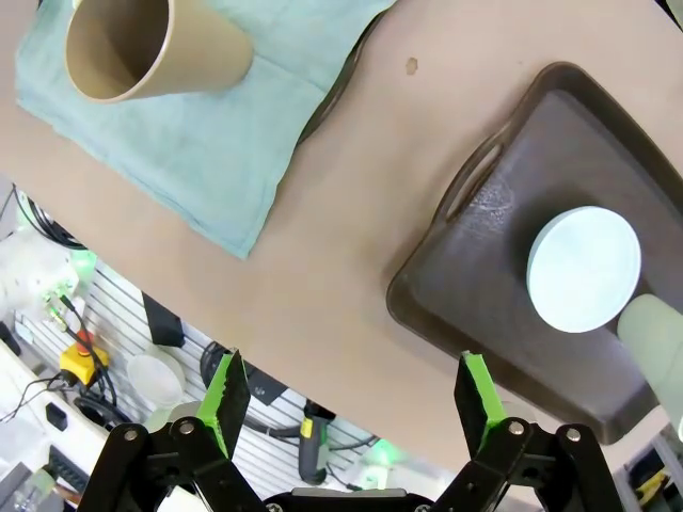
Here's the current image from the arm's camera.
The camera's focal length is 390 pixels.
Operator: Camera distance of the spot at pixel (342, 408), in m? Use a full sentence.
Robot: The spot at pixel (342, 408) lies at roughly 0.438 m from the camera.
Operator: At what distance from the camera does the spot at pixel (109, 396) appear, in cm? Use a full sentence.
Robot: The spot at pixel (109, 396) appears at a camera distance of 66.4 cm.
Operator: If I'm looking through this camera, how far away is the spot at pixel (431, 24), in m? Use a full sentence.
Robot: In camera coordinates, the spot at pixel (431, 24) has a depth of 0.281 m.
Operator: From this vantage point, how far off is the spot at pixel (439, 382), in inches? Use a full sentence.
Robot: From the viewpoint of this photo, the spot at pixel (439, 382) is 16.1 in away.
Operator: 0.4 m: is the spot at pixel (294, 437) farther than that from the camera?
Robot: yes
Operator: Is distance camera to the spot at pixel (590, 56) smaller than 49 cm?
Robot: yes
